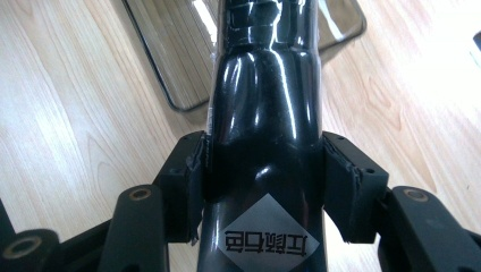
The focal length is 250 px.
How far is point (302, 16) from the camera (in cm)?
8.6
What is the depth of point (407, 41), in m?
0.259
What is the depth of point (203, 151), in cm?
8.7
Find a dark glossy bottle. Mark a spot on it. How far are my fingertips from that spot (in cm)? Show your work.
Where the fingertips would meet: at (259, 150), depth ~ 11.2 cm
Dark glossy bottle: at (261, 236), depth ~ 8.0 cm
Ahead = object depth - fingertip depth = 8.0 - 11.2 = -3.2 cm
Right of the fingertips ~ -0.2 cm
Down from the fingertips ~ 2.6 cm
Straight-line distance = sqrt(ahead**2 + right**2 + down**2) = sqrt((-3.2)**2 + (-0.2)**2 + 2.6**2) = 4.1 cm
